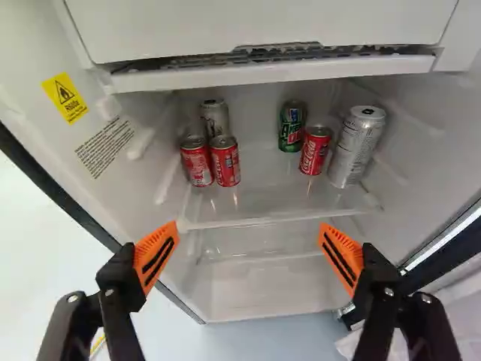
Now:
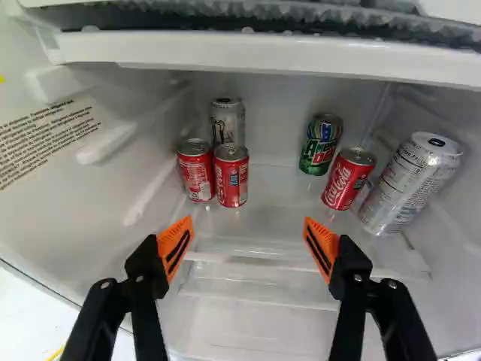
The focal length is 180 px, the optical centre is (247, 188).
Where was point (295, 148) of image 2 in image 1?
[274, 132]
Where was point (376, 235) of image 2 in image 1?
[341, 187]
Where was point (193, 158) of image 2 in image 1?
[194, 151]
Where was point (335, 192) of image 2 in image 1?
[308, 162]
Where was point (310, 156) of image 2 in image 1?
[286, 137]
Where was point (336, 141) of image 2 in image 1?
[303, 121]
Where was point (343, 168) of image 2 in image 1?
[310, 141]
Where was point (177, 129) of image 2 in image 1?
[175, 130]
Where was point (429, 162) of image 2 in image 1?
[363, 126]
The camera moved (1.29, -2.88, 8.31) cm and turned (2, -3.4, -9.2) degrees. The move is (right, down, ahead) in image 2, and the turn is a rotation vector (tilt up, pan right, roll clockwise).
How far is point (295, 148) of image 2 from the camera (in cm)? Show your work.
Same point in image 1: (274, 132)
Lens distortion: small
With the camera's turn undone = (274, 132) rotated by (-2, 3.4, 9.2) degrees = (293, 144)
Shift in y = 144 − 148 = -4 px, too small to triangulate
Depth ≈ 41.9 cm
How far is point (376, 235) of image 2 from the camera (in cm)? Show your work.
Same point in image 1: (341, 187)
Lens distortion: small
With the camera's turn undone = (341, 187) rotated by (-2, 3.4, 9.2) degrees = (354, 210)
Shift in y = 210 − 235 = -25 px
Pixels from centre = 210 − 188 = 22 px
Depth = (focal length × move down − pixels from centre × move ahead) / shift = (180 × (-2.88) − 22 × 8.31) / (-25) = (-518.4 − 182.82) / (-25) = -701.22 / (-25) = 28.0 cm
